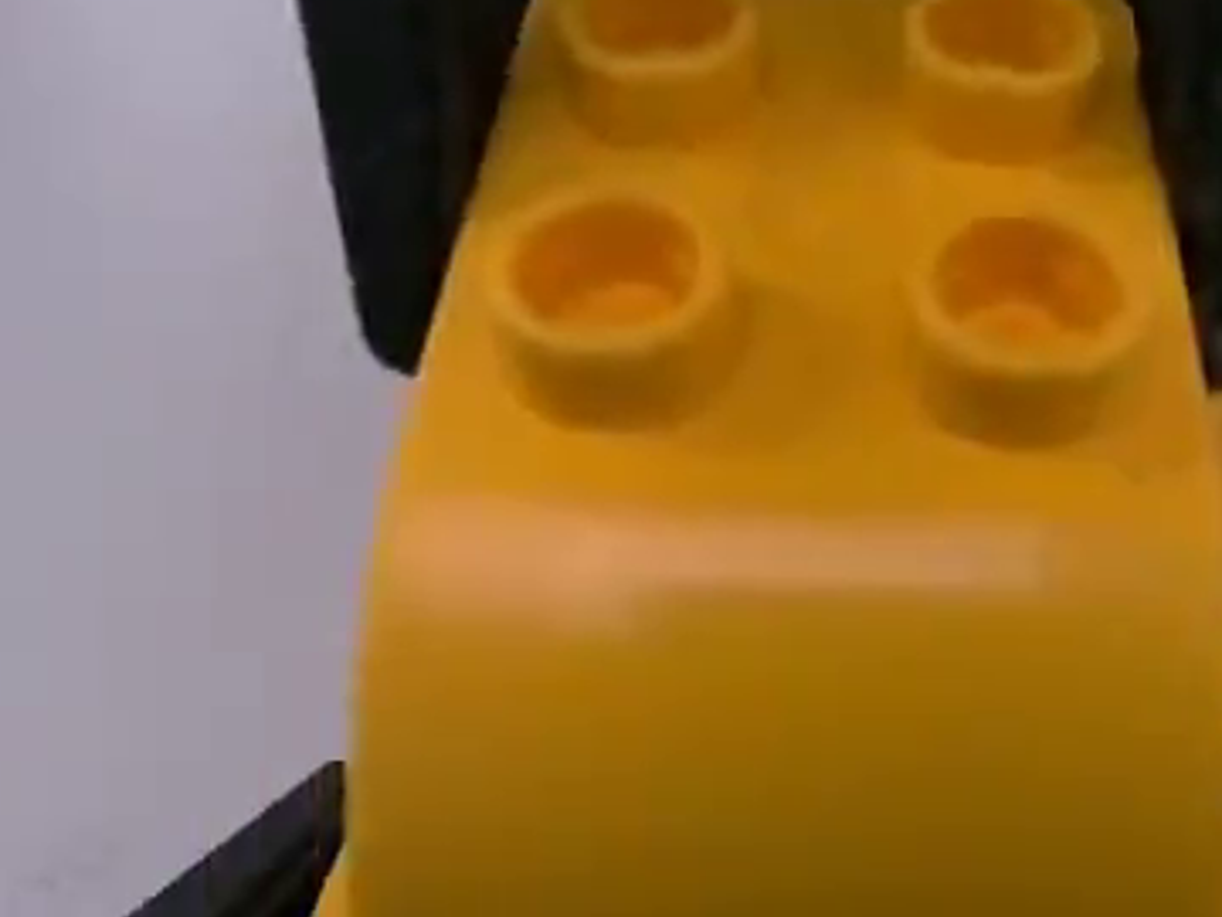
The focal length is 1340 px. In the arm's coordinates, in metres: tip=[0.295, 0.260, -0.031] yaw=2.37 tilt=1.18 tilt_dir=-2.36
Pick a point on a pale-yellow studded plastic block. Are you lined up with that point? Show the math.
Pale-yellow studded plastic block: pixel (795, 697)
Going straight down, the gripper lands at: (821, 830)
Error right in the image ≈ -0.002 m
Error up in the image ≈ -0.015 m (measured parallel to the ground, though from here the point appears above the landing spot)
Image right, in the arm's axes = (cos(yaw), sin(yaw)) = (cos(2.37), sin(2.37)) = (-0.717, 0.697)
Image up, in the arm's axes = (-sin(yaw), cos(yaw)) = (-0.697, -0.717)
Move = error right * image right + error up * image up = -0.002 * (-0.717, 0.697) + (-0.015) * (-0.697, -0.717) = (0.012, 0.009) m
New position = tip + move = (0.295, 0.260) + (0.012, 0.009) = (0.307, 0.269) m
Length of the move = sqrt(0.012^2 + 0.009^2) = 0.015 m
Lined up (within 0.02 m)? 0.015 < 0.02, so yes
